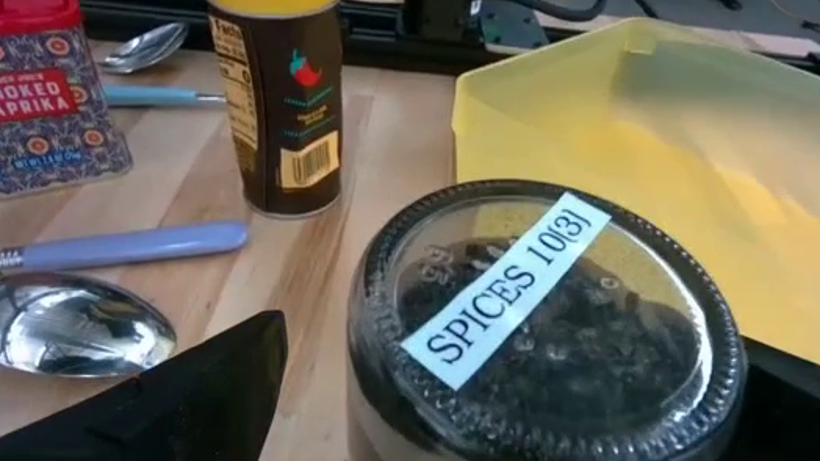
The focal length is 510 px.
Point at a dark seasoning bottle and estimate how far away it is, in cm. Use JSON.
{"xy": [276, 25], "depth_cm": 18.5}
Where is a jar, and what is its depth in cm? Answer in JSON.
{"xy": [546, 439], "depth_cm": 5.8}
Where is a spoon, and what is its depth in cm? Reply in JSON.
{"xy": [52, 324], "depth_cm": 17.2}
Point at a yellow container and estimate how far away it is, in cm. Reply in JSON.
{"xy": [769, 161], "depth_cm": 31.2}
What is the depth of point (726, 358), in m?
0.07
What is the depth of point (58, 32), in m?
0.21
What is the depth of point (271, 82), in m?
0.20
